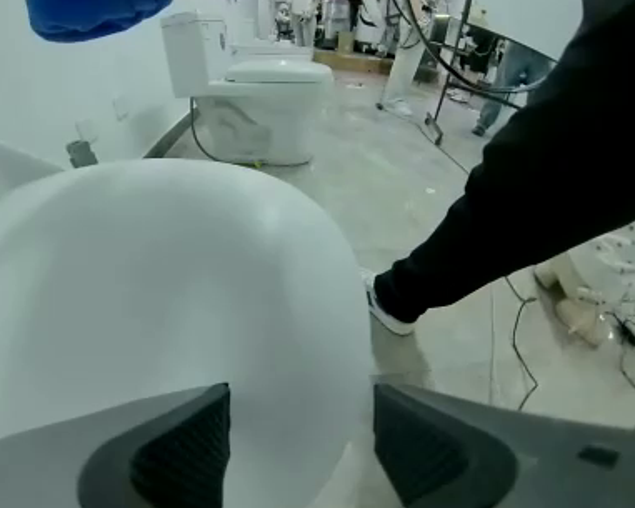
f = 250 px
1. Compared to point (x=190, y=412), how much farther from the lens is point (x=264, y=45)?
1689 millimetres
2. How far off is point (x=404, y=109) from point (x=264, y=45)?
1333 millimetres
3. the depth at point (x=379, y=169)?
1270 millimetres
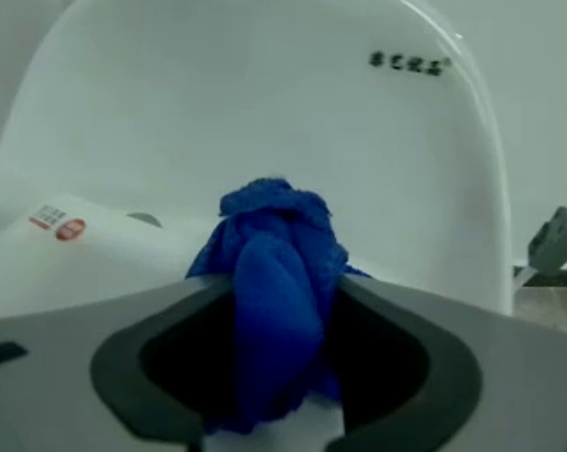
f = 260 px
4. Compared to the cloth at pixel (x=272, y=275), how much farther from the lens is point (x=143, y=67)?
57 millimetres
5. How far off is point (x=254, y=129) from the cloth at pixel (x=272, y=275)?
106 millimetres
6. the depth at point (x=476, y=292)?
147 millimetres
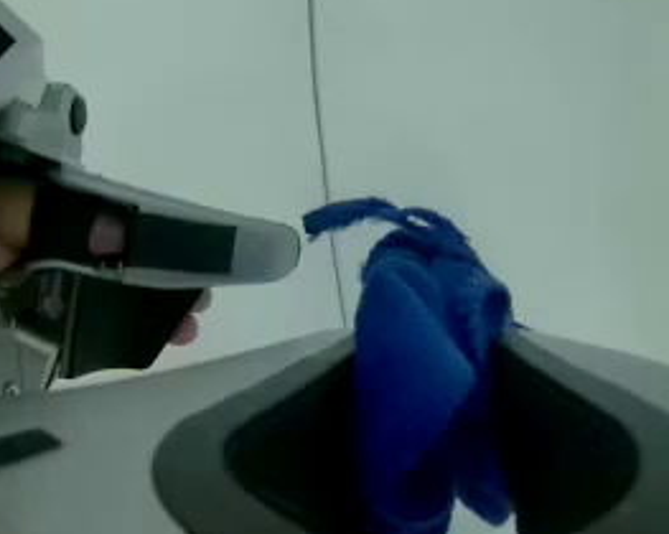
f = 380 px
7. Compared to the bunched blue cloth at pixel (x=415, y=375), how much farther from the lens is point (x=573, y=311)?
735 millimetres
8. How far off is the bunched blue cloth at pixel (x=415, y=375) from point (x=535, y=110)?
797 millimetres
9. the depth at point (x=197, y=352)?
642 millimetres
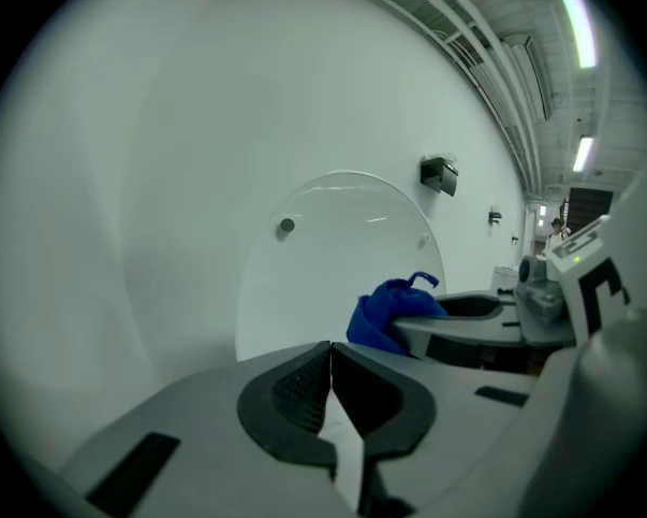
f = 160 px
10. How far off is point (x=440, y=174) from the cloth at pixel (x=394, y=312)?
724 millimetres
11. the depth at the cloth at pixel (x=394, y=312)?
122 millimetres
